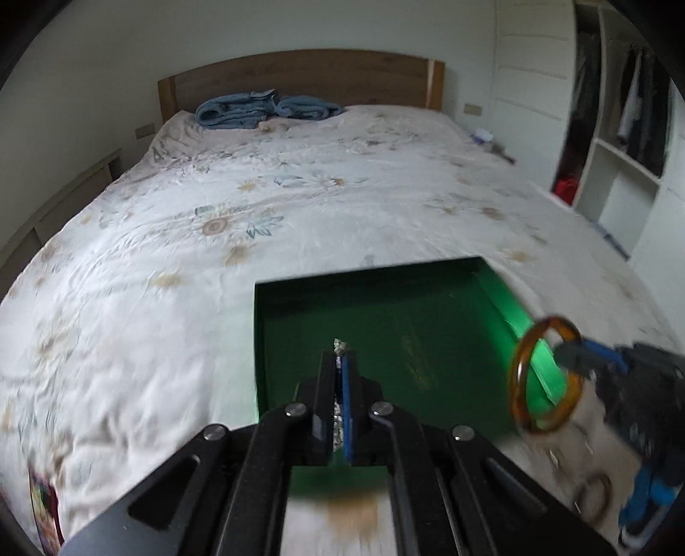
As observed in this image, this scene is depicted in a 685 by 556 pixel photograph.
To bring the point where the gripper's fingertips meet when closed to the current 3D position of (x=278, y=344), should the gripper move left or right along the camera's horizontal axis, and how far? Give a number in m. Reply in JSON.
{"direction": "left", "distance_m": 0.062}

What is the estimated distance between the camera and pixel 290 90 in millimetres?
1232

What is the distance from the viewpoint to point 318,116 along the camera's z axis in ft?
3.669

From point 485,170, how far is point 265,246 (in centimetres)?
78.8

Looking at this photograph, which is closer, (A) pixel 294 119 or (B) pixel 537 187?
(B) pixel 537 187

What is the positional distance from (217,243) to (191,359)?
21.9cm

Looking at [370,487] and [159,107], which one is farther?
[159,107]

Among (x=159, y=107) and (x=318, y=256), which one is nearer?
(x=318, y=256)

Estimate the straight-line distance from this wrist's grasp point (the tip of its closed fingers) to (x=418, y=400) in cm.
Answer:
13.5

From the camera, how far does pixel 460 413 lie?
20.8cm

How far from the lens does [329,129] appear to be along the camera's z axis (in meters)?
1.043

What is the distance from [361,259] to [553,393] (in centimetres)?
30.5

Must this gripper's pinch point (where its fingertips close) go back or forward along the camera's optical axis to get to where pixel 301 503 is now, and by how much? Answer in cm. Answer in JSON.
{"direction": "forward", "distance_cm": 2.2}

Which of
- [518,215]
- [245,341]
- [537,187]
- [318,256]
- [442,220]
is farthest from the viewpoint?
[537,187]

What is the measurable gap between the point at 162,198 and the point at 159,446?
0.653 metres

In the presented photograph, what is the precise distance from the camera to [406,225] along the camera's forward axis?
43.9cm

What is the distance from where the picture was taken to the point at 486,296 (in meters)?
0.315

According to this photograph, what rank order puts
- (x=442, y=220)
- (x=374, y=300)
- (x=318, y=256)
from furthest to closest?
(x=442, y=220) → (x=318, y=256) → (x=374, y=300)

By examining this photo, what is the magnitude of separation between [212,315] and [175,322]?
5.3cm

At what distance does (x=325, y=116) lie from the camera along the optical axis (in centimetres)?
112.5

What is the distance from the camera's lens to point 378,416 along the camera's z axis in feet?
0.246

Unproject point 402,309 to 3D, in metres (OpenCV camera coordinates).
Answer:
(0.073, 0.025, 0.298)

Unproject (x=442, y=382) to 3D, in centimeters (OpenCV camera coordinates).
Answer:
(10.1, 9.3, 23.3)

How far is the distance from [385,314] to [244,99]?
1.315 meters

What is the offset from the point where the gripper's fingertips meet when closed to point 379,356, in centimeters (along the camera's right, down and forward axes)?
(4.0, 3.4, 12.4)

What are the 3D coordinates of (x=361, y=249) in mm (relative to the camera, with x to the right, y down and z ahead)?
(33, -56, 384)

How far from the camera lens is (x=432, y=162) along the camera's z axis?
0.732m
